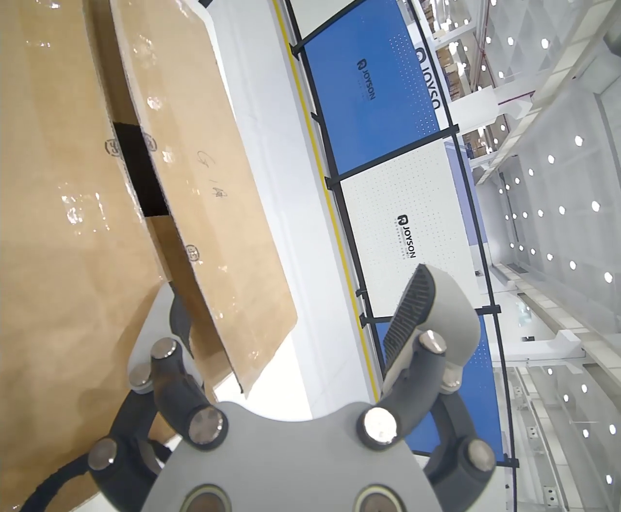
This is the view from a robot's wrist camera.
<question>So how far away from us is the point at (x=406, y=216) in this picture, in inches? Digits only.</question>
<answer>83.8</answer>
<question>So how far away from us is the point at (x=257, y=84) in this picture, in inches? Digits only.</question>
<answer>68.9</answer>
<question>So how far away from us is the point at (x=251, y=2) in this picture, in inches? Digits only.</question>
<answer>75.2</answer>
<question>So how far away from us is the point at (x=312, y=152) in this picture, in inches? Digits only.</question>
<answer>89.1</answer>
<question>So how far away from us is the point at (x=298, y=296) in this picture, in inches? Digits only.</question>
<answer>64.4</answer>
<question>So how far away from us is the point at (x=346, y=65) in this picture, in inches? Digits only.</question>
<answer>83.6</answer>
